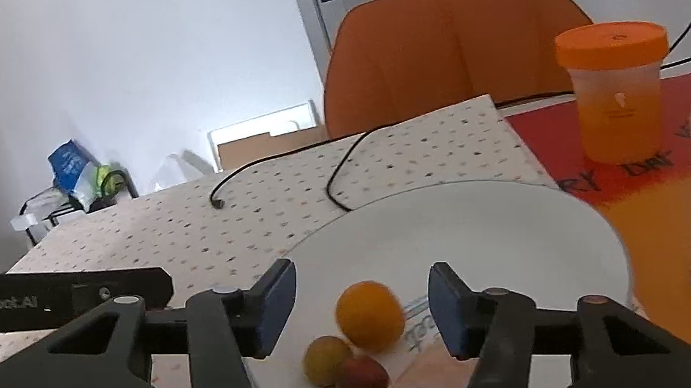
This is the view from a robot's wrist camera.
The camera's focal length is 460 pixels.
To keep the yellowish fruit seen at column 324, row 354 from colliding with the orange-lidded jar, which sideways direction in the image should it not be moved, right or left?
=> Right
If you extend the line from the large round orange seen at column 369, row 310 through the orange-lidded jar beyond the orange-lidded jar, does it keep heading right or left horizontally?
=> Right
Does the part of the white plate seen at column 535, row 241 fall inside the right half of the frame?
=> Yes
